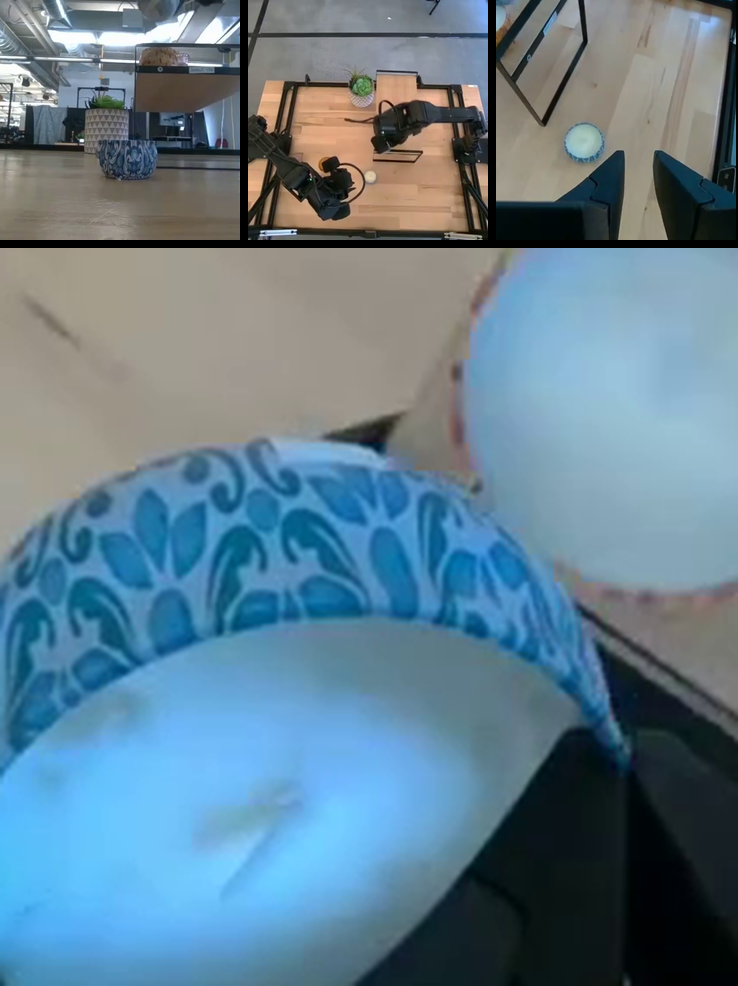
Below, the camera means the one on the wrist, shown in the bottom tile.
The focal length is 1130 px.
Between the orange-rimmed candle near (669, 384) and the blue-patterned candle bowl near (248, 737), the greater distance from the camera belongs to the orange-rimmed candle.
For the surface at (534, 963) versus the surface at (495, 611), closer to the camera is the surface at (534, 963).
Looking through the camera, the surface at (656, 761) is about 0.09 m away.
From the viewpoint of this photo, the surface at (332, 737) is 0.11 m away.
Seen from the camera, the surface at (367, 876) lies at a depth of 0.11 m.
